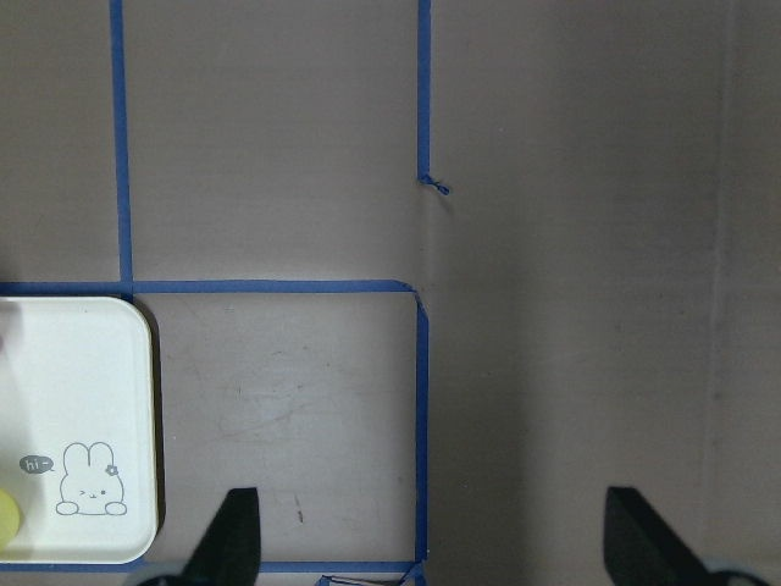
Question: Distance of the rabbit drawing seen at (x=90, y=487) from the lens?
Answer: 47.5 centimeters

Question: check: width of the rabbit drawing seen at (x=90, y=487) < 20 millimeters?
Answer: No

